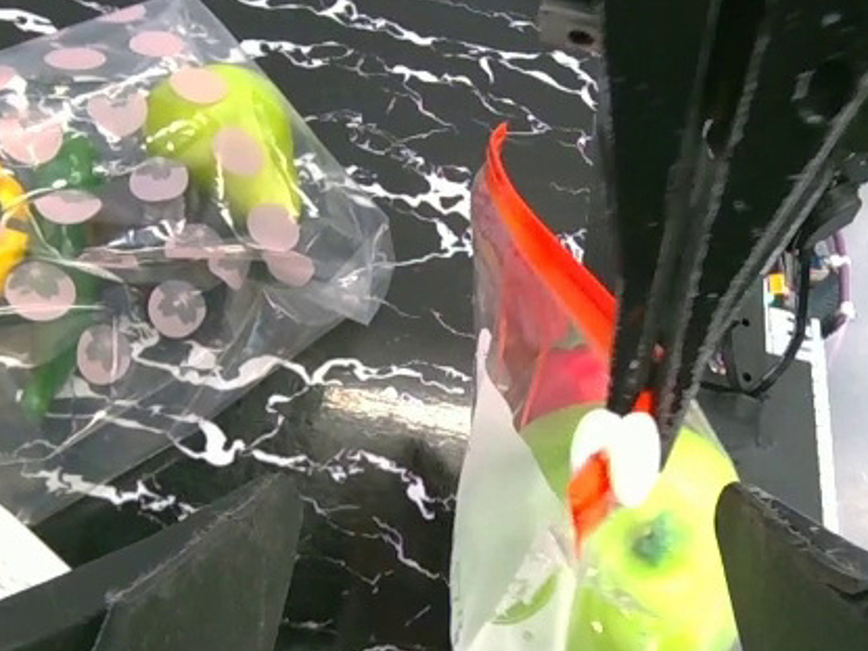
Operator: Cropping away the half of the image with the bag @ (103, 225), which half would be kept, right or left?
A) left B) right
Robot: B
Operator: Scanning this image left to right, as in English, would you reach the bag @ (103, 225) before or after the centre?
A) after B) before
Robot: B
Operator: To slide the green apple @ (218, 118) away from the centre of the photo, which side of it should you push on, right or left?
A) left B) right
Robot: B
